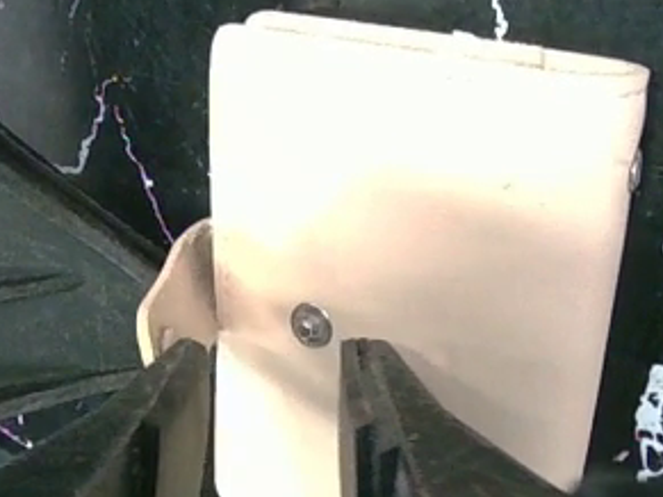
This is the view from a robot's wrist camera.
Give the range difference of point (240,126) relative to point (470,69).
21 mm.
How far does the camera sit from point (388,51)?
146 mm.
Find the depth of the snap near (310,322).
165 mm.
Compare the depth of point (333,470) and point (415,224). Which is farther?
Point (333,470).
